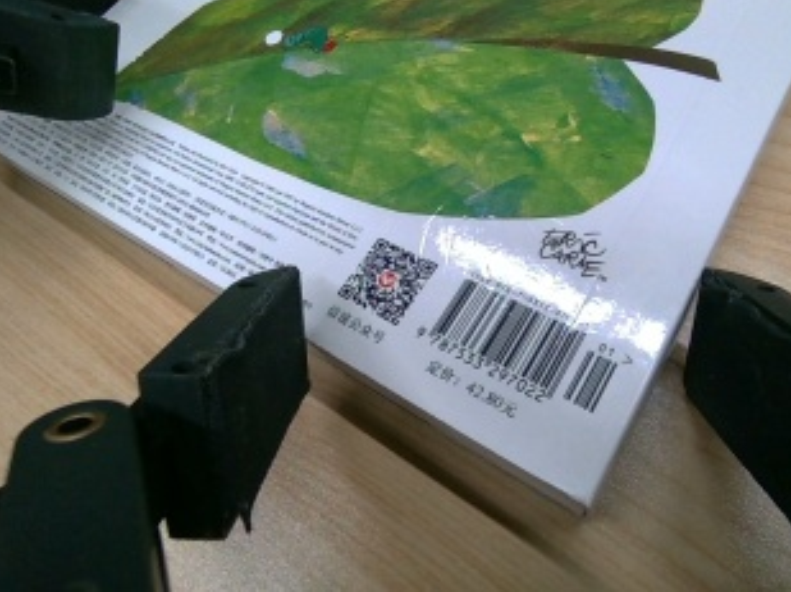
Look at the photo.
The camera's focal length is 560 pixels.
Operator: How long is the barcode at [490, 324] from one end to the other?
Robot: 2.2 centimeters
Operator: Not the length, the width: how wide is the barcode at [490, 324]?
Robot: 1.0 centimeters
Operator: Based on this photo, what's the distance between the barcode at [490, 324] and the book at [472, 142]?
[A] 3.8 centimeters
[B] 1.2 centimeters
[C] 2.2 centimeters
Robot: A
